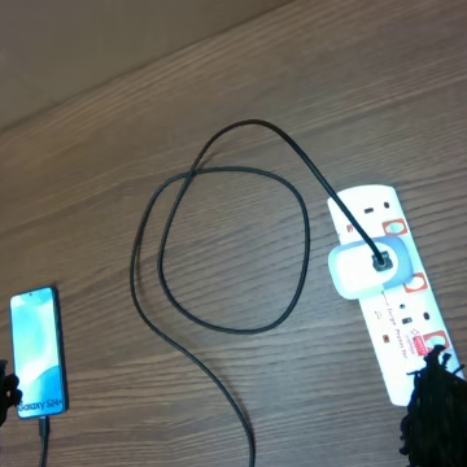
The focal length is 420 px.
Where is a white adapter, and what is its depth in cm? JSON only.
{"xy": [392, 292], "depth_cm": 38.9}
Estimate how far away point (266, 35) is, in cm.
51.3
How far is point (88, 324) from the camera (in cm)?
52.8
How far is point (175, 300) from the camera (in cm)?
49.2
